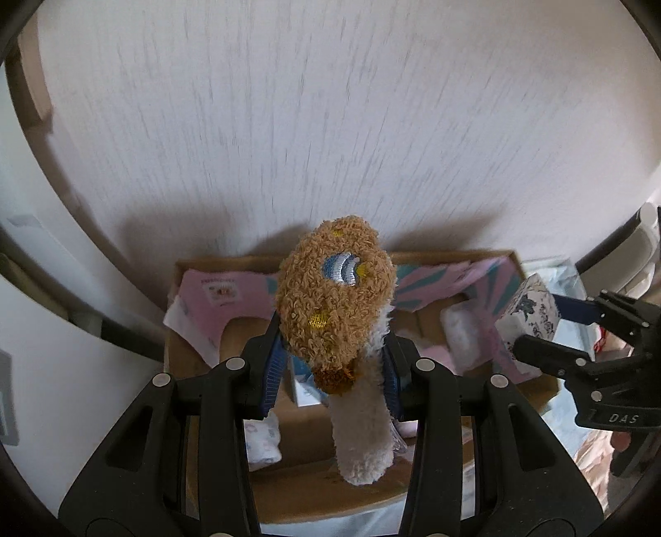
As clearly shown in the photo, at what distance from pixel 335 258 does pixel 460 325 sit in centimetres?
22.0

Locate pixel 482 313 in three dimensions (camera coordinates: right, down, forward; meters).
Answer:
(0.179, 0.051, 0.252)

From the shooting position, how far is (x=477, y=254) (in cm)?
21.7

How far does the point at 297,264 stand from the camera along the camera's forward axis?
104 millimetres

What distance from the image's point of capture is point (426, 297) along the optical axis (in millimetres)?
251

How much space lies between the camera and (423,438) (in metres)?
0.048

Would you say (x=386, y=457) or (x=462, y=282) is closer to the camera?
(x=386, y=457)

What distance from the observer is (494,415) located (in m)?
0.050

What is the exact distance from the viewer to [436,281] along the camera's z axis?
0.230 meters

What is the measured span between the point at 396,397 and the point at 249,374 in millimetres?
48

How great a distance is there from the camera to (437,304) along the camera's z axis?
0.871 ft

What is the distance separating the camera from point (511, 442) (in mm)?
40

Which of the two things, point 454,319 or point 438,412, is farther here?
point 454,319

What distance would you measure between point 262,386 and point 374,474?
68 mm

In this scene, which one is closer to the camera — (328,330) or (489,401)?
(489,401)

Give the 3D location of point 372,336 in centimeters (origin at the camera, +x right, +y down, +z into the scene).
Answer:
(1.8, 2.6, 9.7)

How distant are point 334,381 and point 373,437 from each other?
30mm

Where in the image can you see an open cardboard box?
(541,392)
